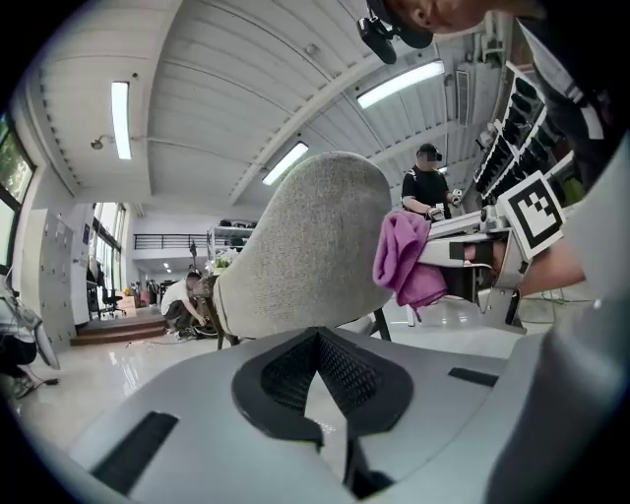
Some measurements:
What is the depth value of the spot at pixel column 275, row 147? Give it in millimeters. Roughly 2149 millimeters from the viewpoint.
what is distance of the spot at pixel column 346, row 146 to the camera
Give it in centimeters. It's roughly 260.0 centimeters from the lens.
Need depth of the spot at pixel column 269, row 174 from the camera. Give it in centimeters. Its depth is about 257.5 centimeters.
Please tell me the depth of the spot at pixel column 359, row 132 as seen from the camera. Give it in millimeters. I'd say 2263 millimeters.
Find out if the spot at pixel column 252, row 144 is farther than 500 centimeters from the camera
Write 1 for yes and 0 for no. 0
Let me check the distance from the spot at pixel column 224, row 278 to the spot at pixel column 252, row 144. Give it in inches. Roughly 113.3 inches in a straight line.
